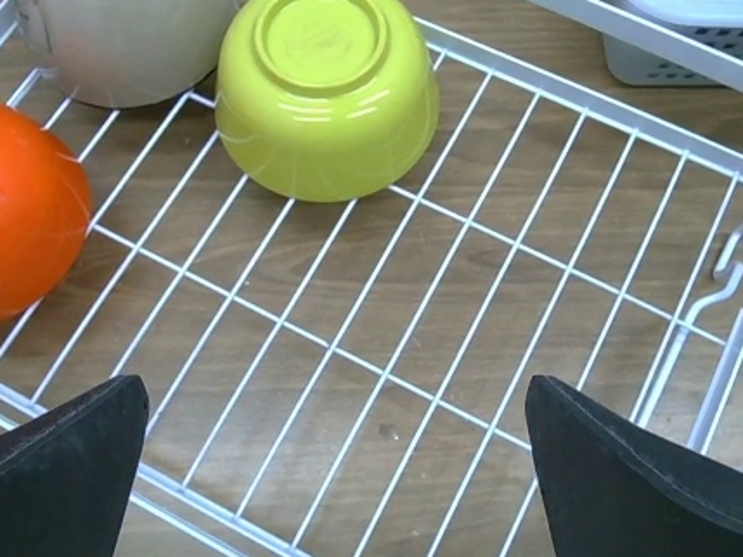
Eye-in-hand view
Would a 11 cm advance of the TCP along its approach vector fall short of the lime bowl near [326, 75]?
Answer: yes
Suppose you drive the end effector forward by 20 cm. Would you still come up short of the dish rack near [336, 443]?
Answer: no
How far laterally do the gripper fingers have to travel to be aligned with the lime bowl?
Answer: left 0.9 cm
